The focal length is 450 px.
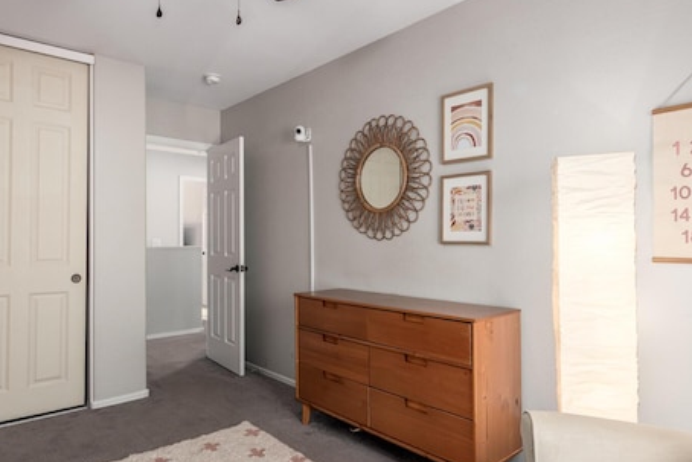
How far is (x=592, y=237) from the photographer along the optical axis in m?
1.72

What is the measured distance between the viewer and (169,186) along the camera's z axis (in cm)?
621

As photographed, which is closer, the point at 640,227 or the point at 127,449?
the point at 640,227

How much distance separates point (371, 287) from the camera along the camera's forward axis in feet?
10.0

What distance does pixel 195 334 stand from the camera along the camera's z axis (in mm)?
5531

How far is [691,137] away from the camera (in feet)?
5.77

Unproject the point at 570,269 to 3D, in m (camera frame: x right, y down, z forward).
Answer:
(0.85, 0.14, 1.74)

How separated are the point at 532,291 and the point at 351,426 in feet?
4.54

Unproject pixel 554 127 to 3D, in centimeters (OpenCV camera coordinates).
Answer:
(98, -49, 216)

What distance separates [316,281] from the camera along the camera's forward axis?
3478mm

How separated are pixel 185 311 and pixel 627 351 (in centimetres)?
496

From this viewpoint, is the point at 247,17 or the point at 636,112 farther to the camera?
the point at 247,17

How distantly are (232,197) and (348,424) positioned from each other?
213cm

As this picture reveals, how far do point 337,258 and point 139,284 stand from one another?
1518mm

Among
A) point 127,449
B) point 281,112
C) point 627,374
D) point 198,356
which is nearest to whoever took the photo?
point 627,374

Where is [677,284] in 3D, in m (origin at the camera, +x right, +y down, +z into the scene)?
(1.30, 0.21, 1.81)

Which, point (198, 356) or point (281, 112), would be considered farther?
point (198, 356)

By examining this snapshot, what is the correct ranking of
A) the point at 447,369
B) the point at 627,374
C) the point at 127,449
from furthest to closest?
1. the point at 127,449
2. the point at 447,369
3. the point at 627,374

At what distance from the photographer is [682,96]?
70.9 inches

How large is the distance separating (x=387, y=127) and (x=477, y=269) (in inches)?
42.5

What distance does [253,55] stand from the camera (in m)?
3.23

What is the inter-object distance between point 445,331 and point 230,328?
2470 millimetres

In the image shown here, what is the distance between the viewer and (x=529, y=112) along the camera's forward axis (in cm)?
224
